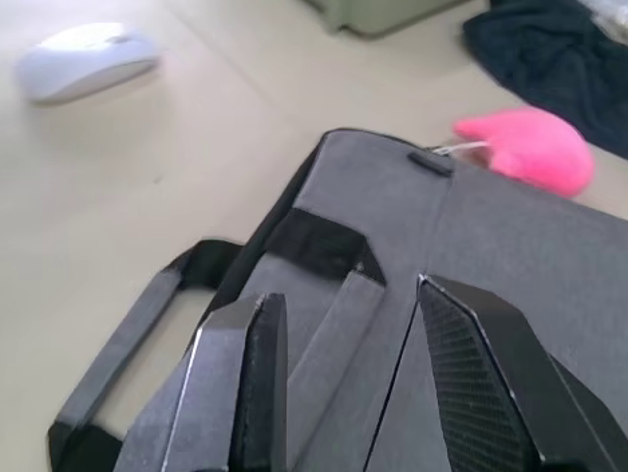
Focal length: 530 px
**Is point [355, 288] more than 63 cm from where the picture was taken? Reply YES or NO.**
NO.

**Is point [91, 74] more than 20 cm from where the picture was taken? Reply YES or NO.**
YES.

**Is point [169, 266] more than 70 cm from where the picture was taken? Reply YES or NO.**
NO.

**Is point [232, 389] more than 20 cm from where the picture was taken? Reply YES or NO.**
NO.

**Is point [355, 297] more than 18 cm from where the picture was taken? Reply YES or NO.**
YES.

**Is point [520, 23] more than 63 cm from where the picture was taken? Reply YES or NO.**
NO.

